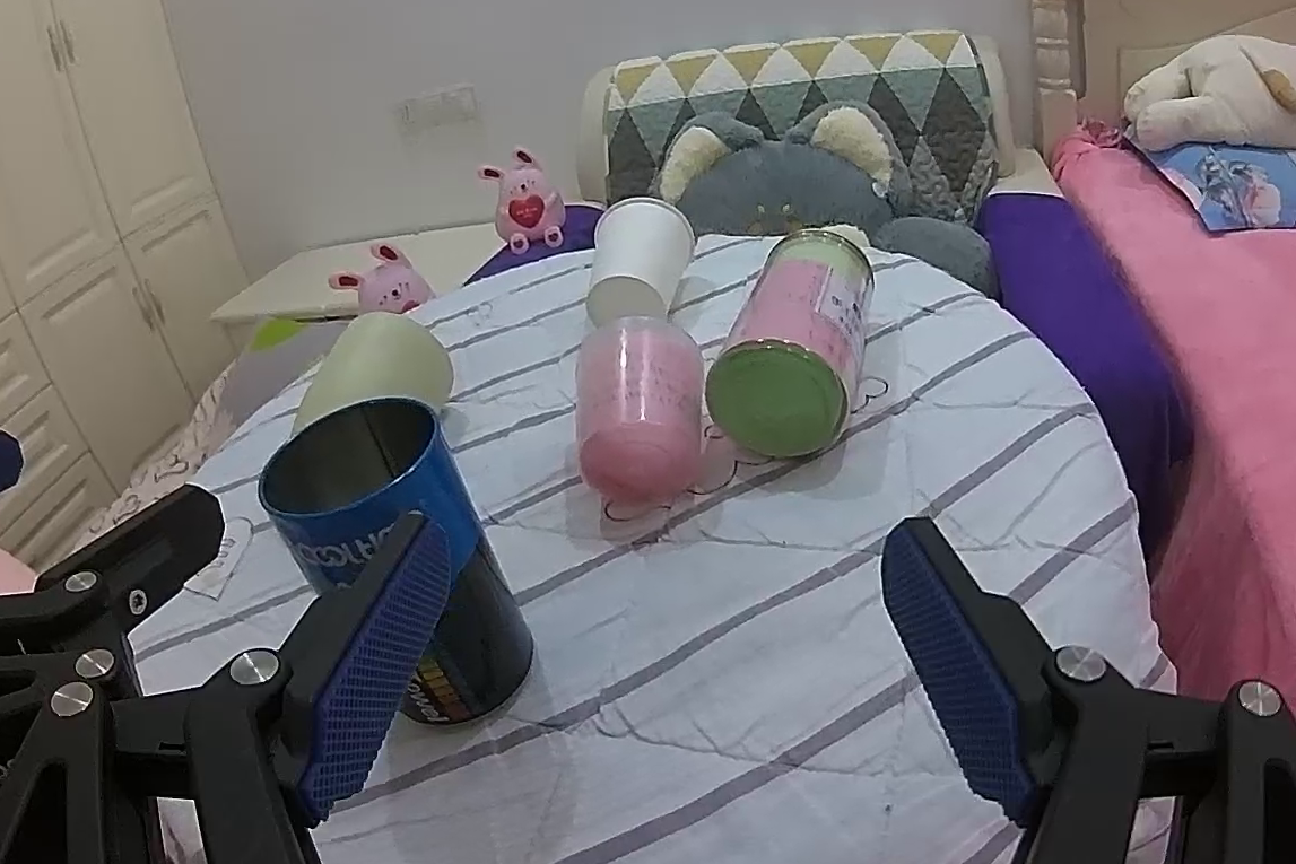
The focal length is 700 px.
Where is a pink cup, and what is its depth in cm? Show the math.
Pixel: (640, 371)
Opposite edges: (637, 502), (641, 318)
Size in pixels = sqrt((641 - 637)^2 + (502 - 318)^2) = 184 px
Real size ≈ 8.6 cm
Distance = focal length * real size / size in pixels = 700 * 8.6 / 184 = 32.7 cm
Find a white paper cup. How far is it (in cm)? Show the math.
Pixel: (640, 238)
Opposite edges: (594, 256), (685, 268)
Size in pixels = sqrt((685 - 594)^2 + (268 - 256)^2) = 92 px
Real size ≈ 6.0 cm
Distance = focal length * real size / size in pixels = 700 * 6.0 / 92 = 45.7 cm
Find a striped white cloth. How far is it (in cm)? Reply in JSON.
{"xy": [715, 819], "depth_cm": 17.5}
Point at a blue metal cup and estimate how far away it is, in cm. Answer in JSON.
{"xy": [350, 472], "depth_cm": 23.1}
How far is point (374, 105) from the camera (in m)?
1.497
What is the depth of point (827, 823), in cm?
16.6
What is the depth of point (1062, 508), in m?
0.250
